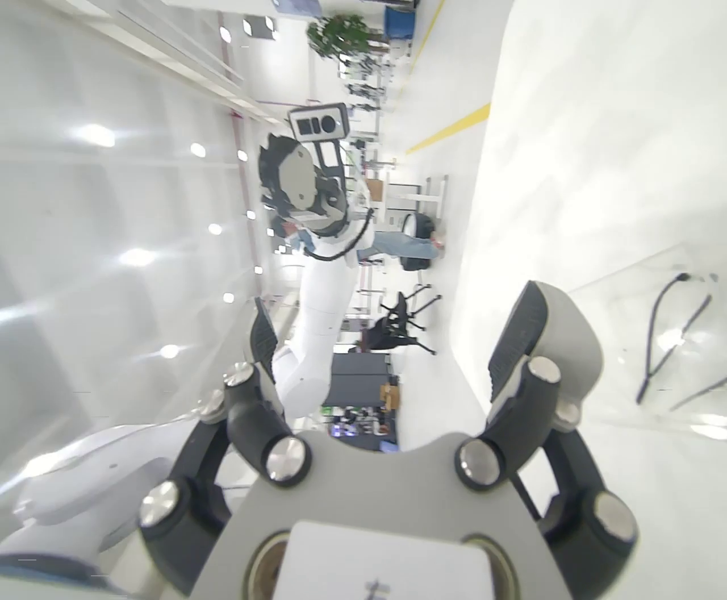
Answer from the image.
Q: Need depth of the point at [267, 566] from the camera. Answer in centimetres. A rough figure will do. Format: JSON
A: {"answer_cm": 5}
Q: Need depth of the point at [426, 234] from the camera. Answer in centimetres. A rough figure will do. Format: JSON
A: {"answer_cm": 284}
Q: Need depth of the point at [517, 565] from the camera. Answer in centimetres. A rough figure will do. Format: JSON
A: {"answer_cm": 4}
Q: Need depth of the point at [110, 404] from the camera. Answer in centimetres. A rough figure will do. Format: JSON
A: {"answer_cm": 364}
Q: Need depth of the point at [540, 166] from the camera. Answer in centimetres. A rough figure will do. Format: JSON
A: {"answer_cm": 29}
